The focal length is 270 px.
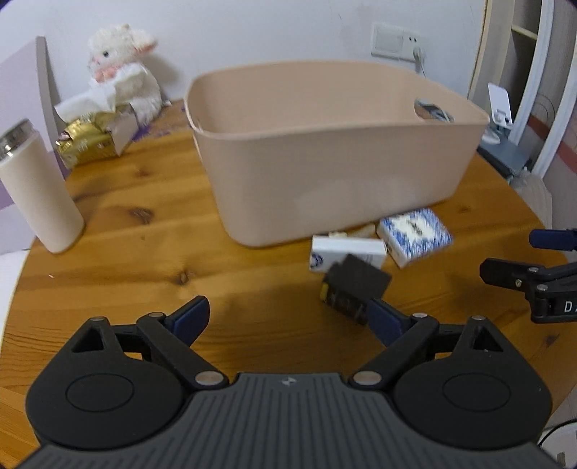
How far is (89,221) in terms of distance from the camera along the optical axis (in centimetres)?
26.4

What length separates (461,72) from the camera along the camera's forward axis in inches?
23.37

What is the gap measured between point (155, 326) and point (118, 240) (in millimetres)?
211

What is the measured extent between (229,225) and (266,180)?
6.3cm

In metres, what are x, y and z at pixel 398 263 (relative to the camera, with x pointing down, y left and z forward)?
(0.026, -0.096, 0.225)

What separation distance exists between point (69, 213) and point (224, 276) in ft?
0.667

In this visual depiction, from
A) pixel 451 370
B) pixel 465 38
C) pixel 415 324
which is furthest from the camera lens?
pixel 465 38

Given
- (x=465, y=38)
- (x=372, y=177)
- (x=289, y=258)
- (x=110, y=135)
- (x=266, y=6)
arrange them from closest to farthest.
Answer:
(x=372, y=177), (x=289, y=258), (x=110, y=135), (x=266, y=6), (x=465, y=38)

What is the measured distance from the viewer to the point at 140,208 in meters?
0.278

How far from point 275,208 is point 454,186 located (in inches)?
8.17

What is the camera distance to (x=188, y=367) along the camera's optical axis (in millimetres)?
63

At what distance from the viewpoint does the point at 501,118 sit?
1.478 feet

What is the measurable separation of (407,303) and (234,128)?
28.7cm

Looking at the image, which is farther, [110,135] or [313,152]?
[110,135]

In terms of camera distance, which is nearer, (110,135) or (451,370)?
(451,370)

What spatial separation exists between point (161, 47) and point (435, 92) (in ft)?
1.768

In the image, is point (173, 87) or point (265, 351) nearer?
point (265, 351)

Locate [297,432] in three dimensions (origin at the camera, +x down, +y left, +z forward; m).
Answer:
(0.039, -0.001, 0.042)

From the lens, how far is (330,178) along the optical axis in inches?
7.28

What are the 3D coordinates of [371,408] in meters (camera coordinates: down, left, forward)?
(0.038, -0.018, 0.048)

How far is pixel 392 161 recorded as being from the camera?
18.8 cm

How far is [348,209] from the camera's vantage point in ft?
0.721

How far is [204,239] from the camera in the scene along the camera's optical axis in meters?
0.248
